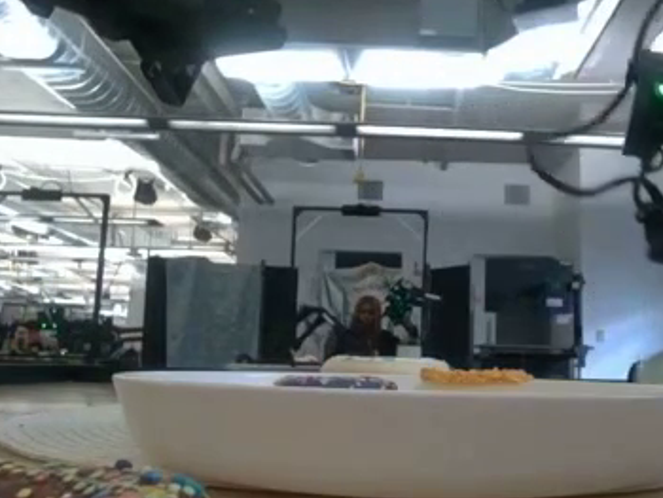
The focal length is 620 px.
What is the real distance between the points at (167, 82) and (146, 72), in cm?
1.3
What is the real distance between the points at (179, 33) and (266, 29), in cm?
5.0
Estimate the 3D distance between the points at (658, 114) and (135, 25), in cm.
34.1
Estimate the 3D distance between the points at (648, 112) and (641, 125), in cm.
1.1
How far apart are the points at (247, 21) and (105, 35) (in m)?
0.09
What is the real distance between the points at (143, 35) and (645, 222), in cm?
36.6
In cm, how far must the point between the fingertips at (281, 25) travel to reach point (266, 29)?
1.3
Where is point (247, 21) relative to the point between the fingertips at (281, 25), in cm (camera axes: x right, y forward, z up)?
-1.5, -1.2, -0.3
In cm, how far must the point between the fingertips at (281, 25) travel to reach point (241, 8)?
2.4
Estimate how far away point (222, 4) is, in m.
0.32
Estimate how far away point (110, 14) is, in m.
0.34
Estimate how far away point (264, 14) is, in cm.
32.2
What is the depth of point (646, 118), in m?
0.44
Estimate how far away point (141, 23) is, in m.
0.35
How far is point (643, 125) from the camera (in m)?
0.44
